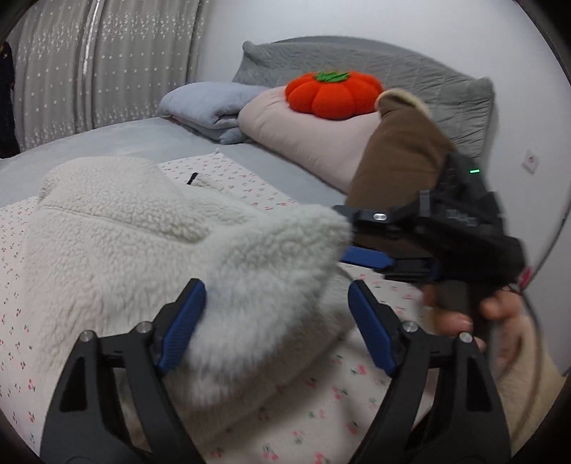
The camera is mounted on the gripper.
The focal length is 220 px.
Question: depth from camera for the pink pillow at (314, 135)
(Unit: centimeters)
Answer: 59.6 centimeters

Question: What is the distance between the camera and the grey headboard at (410, 75), in centimeters?
Answer: 70.6 centimeters

Question: Depth estimate for the cherry-print sheet at (328, 403), please. (Unit: centimeters)
Answer: 13.3 centimeters

Question: 42 centimeters: is the orange pumpkin cushion at (332, 94) farther than that from the camera?
Answer: yes

Question: Using depth, how far is point (142, 129) from the orange pumpkin cushion at (332, 94), in centimeters?
Answer: 88.7 centimeters

Question: What is the depth value of the folded grey-blue blanket at (211, 107), in centimeters?
Answer: 72.2 centimeters

